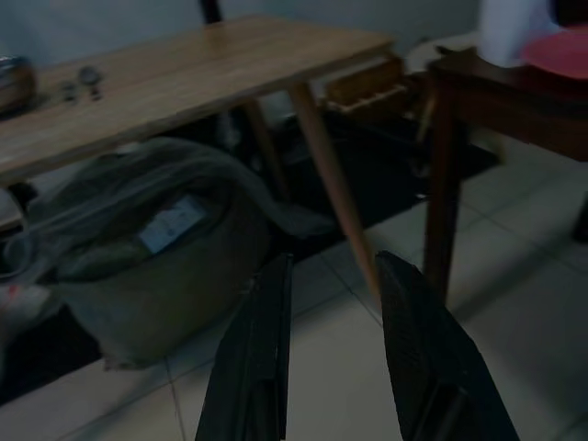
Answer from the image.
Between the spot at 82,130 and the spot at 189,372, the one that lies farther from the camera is the spot at 189,372.
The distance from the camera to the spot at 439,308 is 8.3 cm.
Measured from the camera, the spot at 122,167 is 95.5 cm away.
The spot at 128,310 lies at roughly 83.9 cm from the camera.
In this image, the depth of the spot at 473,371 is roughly 6.9 cm.
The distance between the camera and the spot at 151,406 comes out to 91.0 cm.
